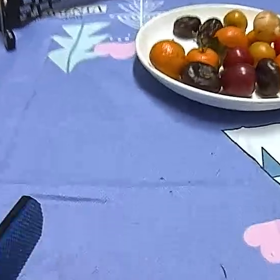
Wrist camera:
From this vantage point, how far off is the blue patterned tablecloth at (121, 144) in cm? Answer: The depth is 30.4 centimeters.
Which one is more distant from the lens: pixel (177, 96) or pixel (27, 168)? Answer: Farther: pixel (177, 96)
Say the depth of pixel (59, 113). [cm] Answer: Roughly 34.6 centimeters.
If I drew a straight line from the blue patterned tablecloth at (121, 144) to pixel (59, 113), how long would it be in cm? Answer: I'd say 9.1 centimeters.
